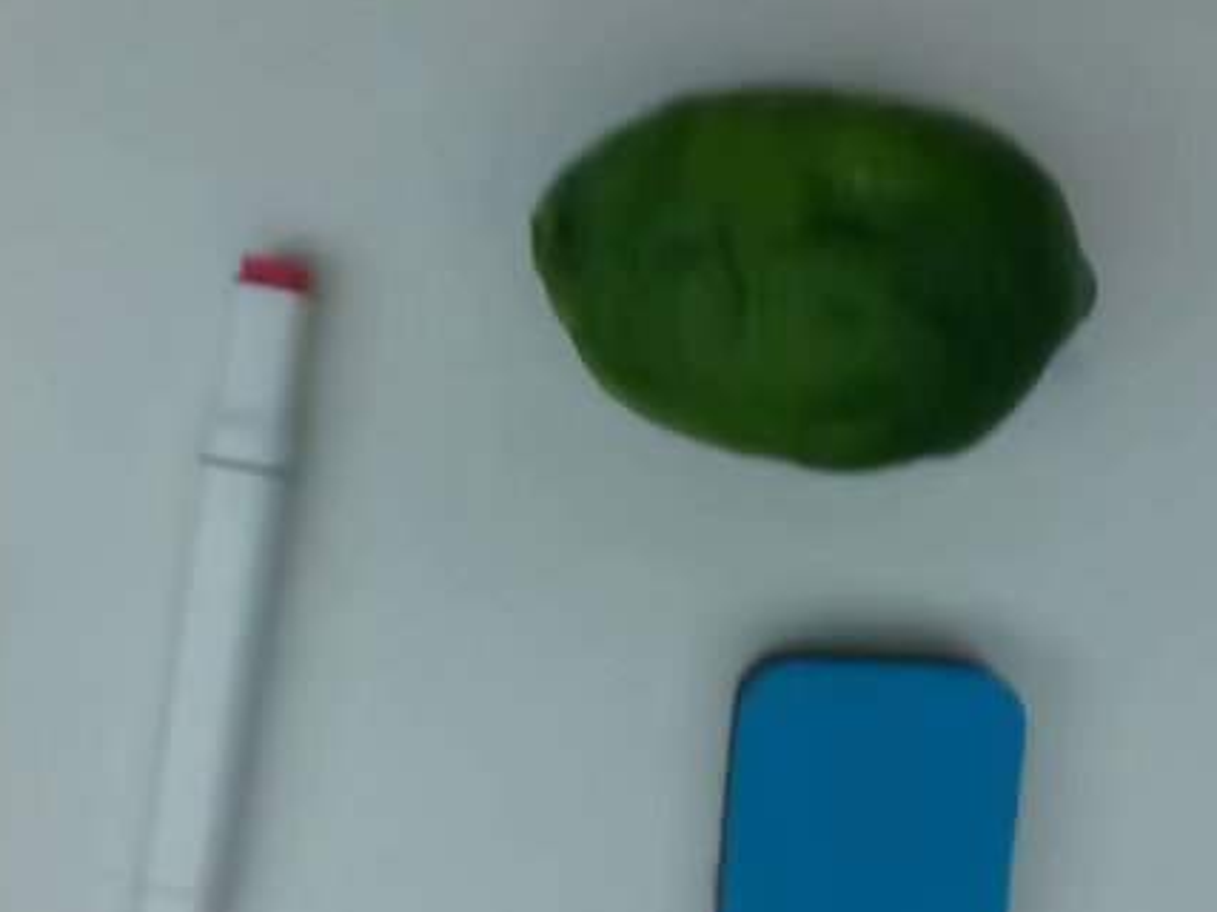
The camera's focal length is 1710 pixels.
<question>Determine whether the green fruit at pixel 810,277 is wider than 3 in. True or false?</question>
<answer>false</answer>
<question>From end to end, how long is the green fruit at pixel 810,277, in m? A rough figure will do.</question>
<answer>0.09 m</answer>
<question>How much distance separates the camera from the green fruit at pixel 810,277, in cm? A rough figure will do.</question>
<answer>25 cm</answer>
